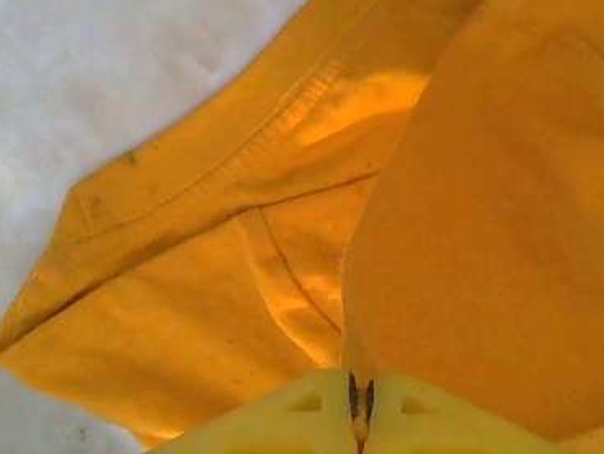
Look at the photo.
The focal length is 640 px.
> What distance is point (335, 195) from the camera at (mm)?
208
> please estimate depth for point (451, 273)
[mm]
196
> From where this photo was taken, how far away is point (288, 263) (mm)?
208
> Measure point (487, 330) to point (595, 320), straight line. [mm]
34
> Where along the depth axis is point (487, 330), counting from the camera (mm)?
194
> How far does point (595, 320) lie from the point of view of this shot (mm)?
192
